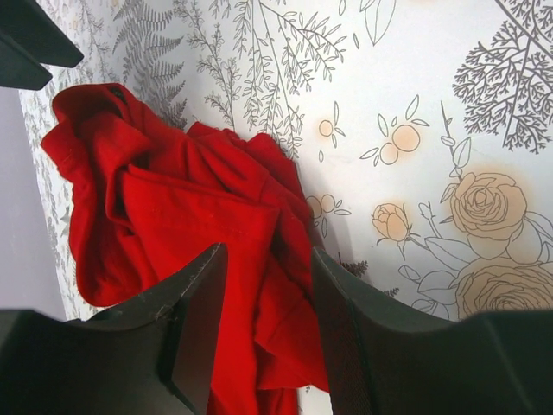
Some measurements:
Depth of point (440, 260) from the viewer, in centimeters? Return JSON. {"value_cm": 14.8}
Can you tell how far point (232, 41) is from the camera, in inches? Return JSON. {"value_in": 8.3}
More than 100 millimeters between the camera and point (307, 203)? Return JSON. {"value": true}
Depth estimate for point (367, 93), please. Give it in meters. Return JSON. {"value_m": 0.159}
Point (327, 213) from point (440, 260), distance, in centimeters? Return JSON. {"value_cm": 6.0}
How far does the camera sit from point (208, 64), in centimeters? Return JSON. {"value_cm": 22.8}
